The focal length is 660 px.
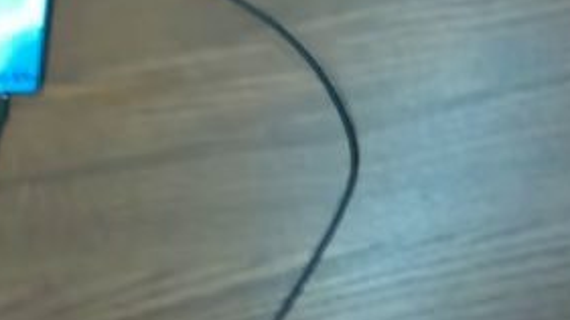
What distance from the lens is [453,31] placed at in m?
0.455

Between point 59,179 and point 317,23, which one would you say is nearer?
point 317,23

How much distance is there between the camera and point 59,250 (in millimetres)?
517

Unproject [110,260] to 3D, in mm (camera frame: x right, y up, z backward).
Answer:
(-136, -78, -505)

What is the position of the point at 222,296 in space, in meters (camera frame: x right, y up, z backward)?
(-0.046, -0.099, -0.479)

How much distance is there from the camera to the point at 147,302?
1.620 ft

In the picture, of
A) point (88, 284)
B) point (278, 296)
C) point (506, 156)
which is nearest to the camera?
point (506, 156)

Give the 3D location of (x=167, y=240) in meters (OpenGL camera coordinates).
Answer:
(-0.090, -0.060, -0.494)

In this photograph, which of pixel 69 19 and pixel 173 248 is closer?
pixel 173 248

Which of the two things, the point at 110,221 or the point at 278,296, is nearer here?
the point at 278,296

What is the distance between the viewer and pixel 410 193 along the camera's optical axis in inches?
17.80

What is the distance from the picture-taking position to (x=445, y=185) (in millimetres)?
447

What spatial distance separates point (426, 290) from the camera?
444 mm

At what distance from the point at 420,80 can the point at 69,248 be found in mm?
298

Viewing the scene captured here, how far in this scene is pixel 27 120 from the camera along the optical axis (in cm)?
53.8

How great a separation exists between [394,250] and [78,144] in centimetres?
26.1

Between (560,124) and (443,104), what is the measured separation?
0.073m

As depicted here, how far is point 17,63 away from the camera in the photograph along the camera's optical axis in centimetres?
53.5

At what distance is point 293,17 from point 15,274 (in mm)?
305

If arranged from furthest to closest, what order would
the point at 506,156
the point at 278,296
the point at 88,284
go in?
the point at 88,284 → the point at 278,296 → the point at 506,156

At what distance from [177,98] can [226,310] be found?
16.4 cm

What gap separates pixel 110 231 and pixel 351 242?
18.8 centimetres

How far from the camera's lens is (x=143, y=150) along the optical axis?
50.7 cm
